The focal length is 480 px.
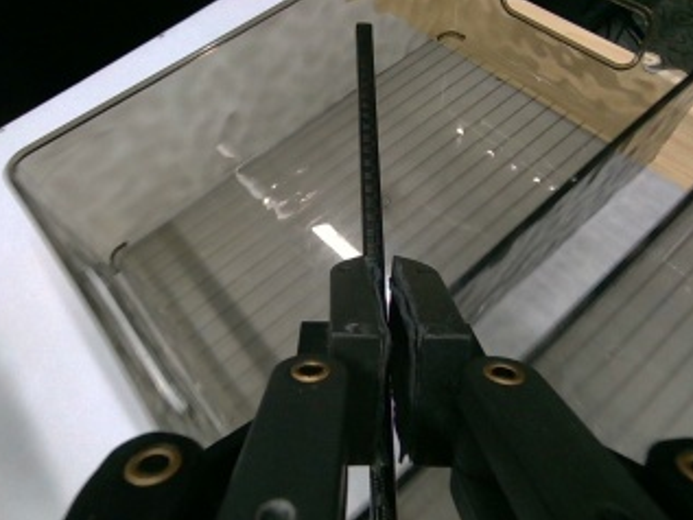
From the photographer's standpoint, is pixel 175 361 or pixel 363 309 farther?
pixel 175 361

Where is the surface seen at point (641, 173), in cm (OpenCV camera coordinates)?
(14.9, -4.4, 24.3)

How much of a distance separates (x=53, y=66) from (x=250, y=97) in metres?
0.205

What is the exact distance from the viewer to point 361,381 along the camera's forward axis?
75mm

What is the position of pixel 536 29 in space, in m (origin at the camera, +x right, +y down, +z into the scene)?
(0.106, -0.128, 0.266)

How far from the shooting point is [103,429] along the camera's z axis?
0.207 metres

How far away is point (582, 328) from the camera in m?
0.209

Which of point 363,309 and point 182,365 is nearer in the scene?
point 363,309

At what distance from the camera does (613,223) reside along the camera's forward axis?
0.231 m

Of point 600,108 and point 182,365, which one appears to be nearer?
point 182,365

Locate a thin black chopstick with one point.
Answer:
(370, 151)

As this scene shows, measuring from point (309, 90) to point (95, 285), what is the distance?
156 mm

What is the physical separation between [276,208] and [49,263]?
12.7 centimetres

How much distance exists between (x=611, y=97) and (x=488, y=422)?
0.827 ft

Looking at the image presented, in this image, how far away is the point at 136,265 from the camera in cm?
24.3

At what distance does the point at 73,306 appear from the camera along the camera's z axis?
0.238 meters

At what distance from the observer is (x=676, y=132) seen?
248 millimetres

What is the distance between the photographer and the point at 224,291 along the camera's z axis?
232mm
